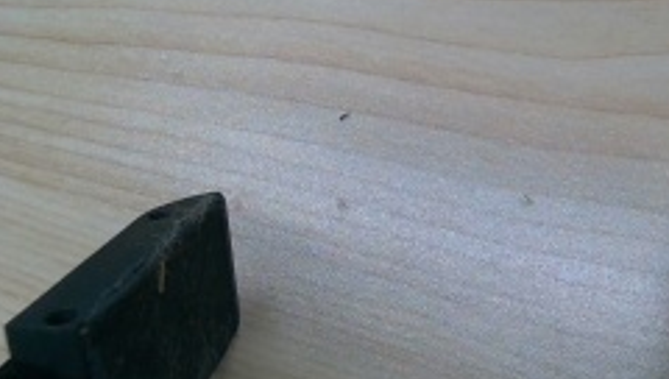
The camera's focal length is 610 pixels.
How far is the surface at column 232, row 135 from where the picture was taken? Use centimetres. Return JSON. -> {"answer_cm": 12.2}
I want to know how far the surface at column 110, row 82 is from the camera. Use centimetres. Return JSON. -> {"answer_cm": 13.2}
Depth comparison between the surface at column 611, row 294 and the surface at column 653, row 15: which is farther? Return JSON. -> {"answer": "surface at column 653, row 15"}
What's the depth to the surface at column 196, row 154? Use centimetres. Return JSON. -> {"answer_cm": 12.1}
How far is the surface at column 349, row 372 from me, looking through this camera? Use centimetres. Return JSON. -> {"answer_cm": 9.7}
Taking depth into account, what's the distance between the surface at column 196, row 154 and the surface at column 232, row 135? Use centimetres. Return JSON. -> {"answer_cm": 0.8}
depth of the surface at column 388, row 204
Use centimetres. Return JSON. -> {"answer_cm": 11.0}
